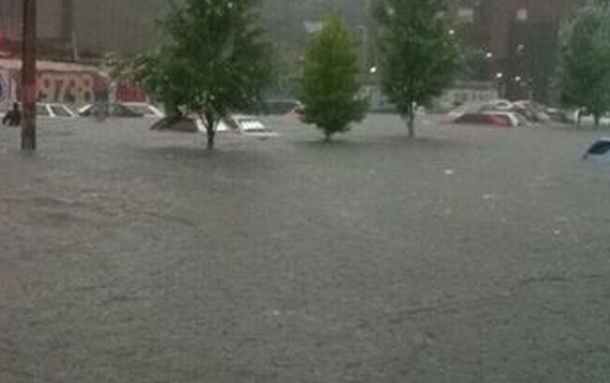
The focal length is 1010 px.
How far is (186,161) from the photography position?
26.2 metres

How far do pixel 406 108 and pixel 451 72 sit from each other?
2.60 metres

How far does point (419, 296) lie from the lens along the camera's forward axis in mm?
8917

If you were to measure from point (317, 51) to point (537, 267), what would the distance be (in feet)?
97.9

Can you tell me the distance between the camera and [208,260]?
34.6 ft

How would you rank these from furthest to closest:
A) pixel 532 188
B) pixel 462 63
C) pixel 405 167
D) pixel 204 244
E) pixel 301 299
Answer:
pixel 462 63
pixel 405 167
pixel 532 188
pixel 204 244
pixel 301 299

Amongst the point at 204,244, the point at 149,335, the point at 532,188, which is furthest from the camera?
the point at 532,188

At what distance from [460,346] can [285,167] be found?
1834 cm

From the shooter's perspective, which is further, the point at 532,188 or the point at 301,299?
the point at 532,188

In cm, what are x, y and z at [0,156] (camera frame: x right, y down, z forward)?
(-757, -87, 2479)

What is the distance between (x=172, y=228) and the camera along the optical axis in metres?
13.1

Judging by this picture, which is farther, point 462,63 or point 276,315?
point 462,63

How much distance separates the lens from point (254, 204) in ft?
53.4

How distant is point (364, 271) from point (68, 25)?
6899cm

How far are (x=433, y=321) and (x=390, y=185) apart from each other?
13.4 metres

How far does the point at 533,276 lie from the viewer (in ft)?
33.2

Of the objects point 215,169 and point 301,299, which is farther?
point 215,169

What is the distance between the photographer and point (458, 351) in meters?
6.91

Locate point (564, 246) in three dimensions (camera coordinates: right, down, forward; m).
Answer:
(3.19, 0.67, 12.51)

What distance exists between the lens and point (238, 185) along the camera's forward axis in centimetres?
1983

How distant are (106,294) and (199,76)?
22805mm

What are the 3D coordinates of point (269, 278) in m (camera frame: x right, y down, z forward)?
(-0.34, 0.83, 9.61)

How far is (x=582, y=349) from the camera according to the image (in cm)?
709
